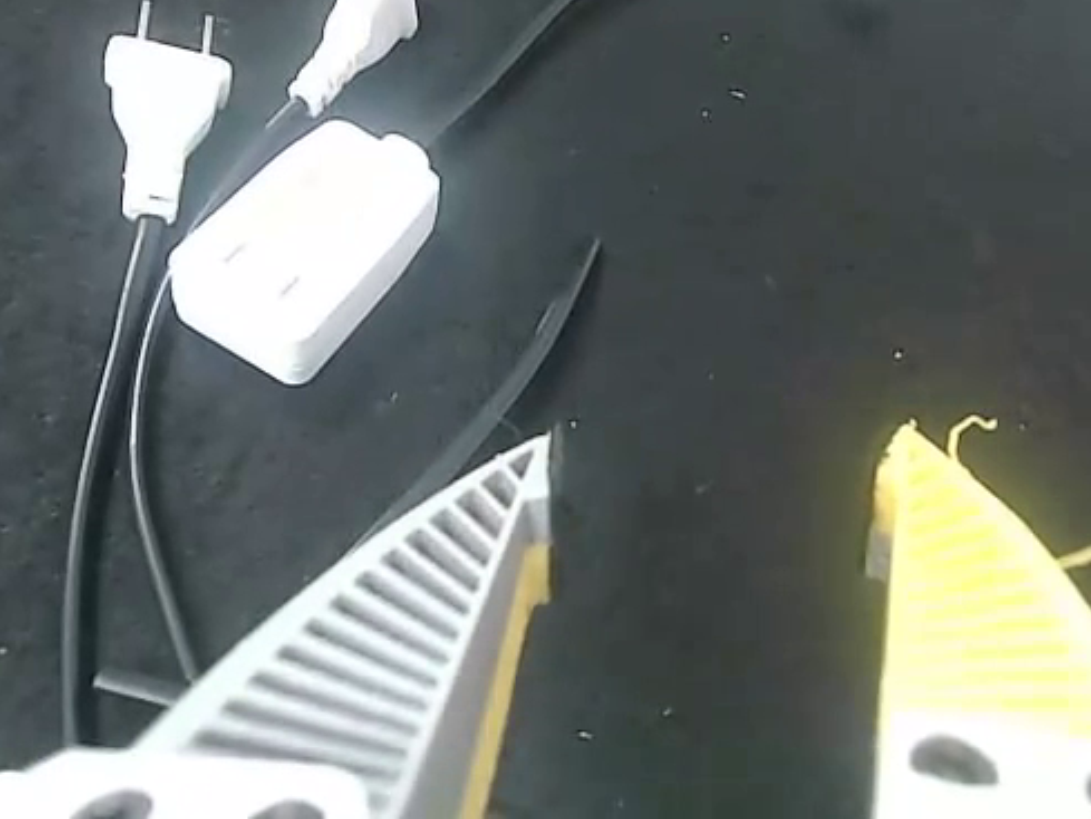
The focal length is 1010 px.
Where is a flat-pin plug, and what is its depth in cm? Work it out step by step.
Pixel: (367, 12)
Edge pixels: (334, 8), (403, 39)
Size in the image = sqrt((403 - 334)**2 + (39 - 8)**2) = 76 px
Actual size ~ 1.8 cm
Distance from the camera = focal length * actual size / size in the image = 1010 * 1.8 / 76 = 23.9 cm
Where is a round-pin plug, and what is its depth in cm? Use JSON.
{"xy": [163, 106], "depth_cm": 20.8}
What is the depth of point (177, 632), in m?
0.16
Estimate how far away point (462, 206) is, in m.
0.23
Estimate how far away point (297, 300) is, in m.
0.18
